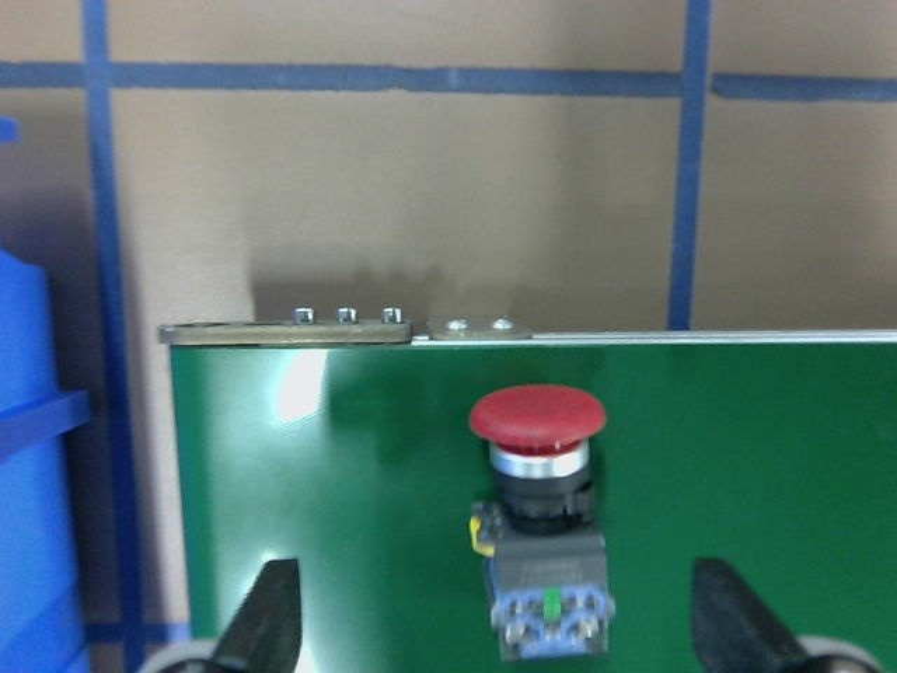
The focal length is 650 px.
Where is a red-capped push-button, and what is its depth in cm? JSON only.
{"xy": [543, 419], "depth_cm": 19.7}
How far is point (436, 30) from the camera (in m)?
0.260
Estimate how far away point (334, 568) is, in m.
0.218
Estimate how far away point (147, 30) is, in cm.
25.7
